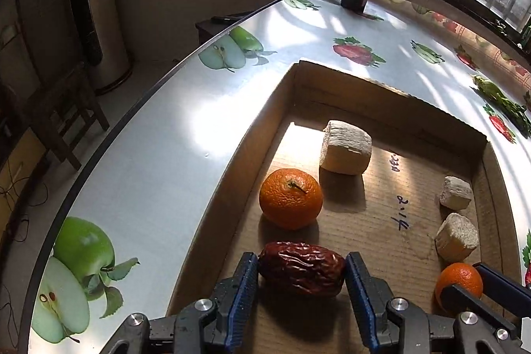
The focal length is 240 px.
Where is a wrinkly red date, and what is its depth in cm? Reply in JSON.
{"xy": [302, 274], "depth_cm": 11.0}
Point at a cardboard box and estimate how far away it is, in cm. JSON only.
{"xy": [384, 90], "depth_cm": 18.3}
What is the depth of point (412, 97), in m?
0.182
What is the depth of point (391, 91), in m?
0.182
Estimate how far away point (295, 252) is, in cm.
11.4
